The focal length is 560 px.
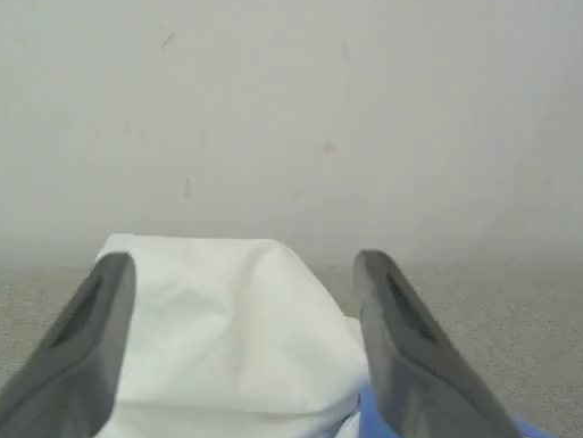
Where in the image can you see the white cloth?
(223, 339)

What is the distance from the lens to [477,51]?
48.2 cm

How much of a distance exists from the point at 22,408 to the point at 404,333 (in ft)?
0.17

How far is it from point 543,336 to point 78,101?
38.0 cm

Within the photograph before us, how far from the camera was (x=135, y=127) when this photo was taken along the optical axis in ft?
1.46

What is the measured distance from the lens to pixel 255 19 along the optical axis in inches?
16.50

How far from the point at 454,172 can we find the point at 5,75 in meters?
0.41

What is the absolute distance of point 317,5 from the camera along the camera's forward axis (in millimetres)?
425

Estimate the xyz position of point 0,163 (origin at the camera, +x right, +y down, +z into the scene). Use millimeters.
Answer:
(-236, -45, 435)

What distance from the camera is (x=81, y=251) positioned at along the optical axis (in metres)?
0.50

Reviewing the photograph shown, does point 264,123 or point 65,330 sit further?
point 264,123

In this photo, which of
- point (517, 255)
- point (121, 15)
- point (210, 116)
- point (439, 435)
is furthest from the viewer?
point (517, 255)

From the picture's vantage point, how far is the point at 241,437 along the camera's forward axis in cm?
25.9

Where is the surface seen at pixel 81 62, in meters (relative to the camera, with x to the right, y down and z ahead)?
(-0.159, -0.118, 0.405)

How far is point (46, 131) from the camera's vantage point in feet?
1.41

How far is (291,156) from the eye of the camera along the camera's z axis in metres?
0.50

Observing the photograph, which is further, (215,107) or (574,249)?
(574,249)

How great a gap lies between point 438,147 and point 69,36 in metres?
0.34
